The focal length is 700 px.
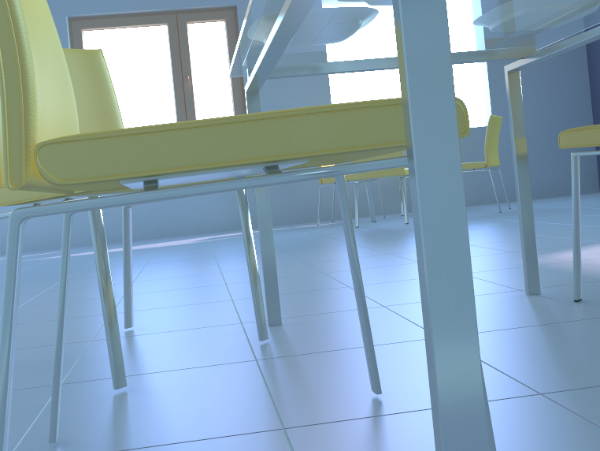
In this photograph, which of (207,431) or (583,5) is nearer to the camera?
(207,431)

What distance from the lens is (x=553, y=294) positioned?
1.69m

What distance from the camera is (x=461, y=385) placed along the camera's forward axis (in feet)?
1.53

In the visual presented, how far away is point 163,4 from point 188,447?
5.63 metres

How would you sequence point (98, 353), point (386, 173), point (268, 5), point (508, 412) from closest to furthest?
1. point (508, 412)
2. point (268, 5)
3. point (98, 353)
4. point (386, 173)

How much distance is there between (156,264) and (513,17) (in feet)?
8.33

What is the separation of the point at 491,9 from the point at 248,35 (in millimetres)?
416

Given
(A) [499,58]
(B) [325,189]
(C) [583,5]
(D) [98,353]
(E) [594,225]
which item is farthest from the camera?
(B) [325,189]

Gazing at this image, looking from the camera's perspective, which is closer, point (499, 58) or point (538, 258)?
point (499, 58)

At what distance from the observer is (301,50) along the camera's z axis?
1360 mm

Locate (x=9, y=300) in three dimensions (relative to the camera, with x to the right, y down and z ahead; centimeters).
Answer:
(-24, 6, 58)

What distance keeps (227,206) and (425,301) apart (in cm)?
569

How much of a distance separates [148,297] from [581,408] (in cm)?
163

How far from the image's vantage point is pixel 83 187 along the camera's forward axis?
70 centimetres

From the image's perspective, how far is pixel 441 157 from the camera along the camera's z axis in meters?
0.46

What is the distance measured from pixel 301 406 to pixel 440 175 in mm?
624

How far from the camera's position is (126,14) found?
5981 mm

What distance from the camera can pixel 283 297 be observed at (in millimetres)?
2024

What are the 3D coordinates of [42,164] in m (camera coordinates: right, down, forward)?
(-0.22, -0.05, 0.58)

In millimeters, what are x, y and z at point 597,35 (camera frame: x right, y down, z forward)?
(554, -355, 1314)

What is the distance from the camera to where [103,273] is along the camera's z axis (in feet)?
3.82

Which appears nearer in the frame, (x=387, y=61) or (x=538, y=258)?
(x=387, y=61)

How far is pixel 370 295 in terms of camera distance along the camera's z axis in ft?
6.32
